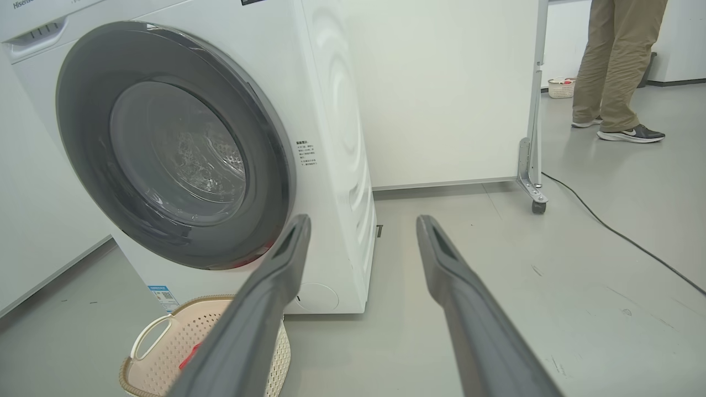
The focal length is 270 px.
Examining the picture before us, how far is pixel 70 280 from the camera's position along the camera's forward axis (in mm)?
1011

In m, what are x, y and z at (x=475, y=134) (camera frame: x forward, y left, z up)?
(0.954, -0.422, 0.220)

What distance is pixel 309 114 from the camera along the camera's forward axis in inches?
17.24

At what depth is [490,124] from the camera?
93.2 cm

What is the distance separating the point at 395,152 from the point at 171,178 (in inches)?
28.53

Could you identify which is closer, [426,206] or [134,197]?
[134,197]

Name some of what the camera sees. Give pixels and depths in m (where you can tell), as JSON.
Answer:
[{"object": "cable", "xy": [606, 228]}, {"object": "small bin", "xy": [561, 88], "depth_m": 2.464}, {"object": "caster", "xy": [538, 207], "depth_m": 0.869}, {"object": "person", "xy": [612, 66]}, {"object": "drawer", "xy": [35, 37]}]

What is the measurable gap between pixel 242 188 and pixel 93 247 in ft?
3.253

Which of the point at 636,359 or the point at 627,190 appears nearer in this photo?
the point at 636,359

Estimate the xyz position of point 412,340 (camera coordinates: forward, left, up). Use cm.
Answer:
(55.5, -12.6, -30.2)

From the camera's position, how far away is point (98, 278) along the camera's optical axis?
3.269 feet

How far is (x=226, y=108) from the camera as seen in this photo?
41.6 centimetres

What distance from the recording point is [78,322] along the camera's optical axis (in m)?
0.781

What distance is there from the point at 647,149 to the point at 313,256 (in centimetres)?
149.7

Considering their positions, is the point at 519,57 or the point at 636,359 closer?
the point at 636,359

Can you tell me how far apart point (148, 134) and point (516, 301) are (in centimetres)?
82.2

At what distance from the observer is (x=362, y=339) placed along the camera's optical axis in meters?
0.579

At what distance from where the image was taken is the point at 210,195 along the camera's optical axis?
0.539 meters
